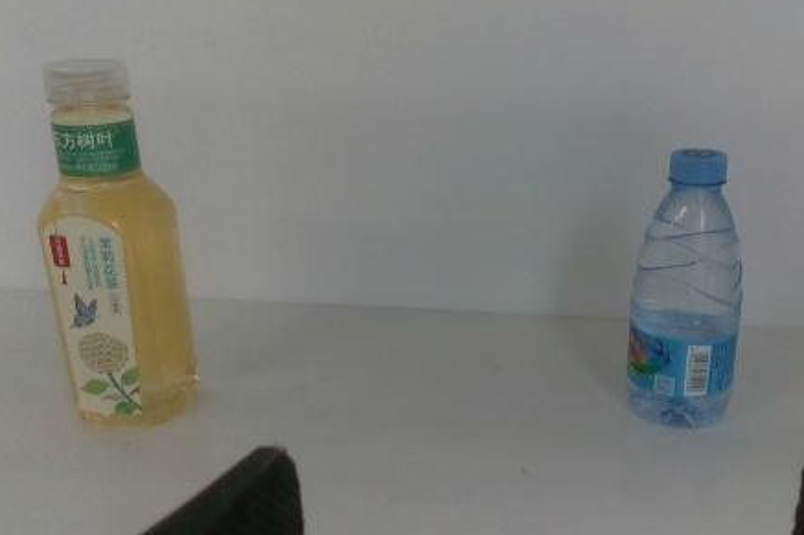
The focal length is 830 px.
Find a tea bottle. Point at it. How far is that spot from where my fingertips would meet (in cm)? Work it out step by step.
Where the fingertips would meet: pixel (555, 500), depth ≈ 11.9 cm
Tea bottle: pixel (107, 252), depth ≈ 44.5 cm
Forward = object depth - fingertip depth = 44.5 - 11.9 = 32.6 cm
Right of the fingertips ≈ -22.0 cm
Down from the fingertips ≈ -4.5 cm
Total distance = √(forward² + right² + down²) = √(32.6² + (-22.0)² + (-4.5)²) = 39.6 cm
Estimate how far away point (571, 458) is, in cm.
47.4
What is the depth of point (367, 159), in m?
0.63
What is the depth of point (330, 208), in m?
0.65
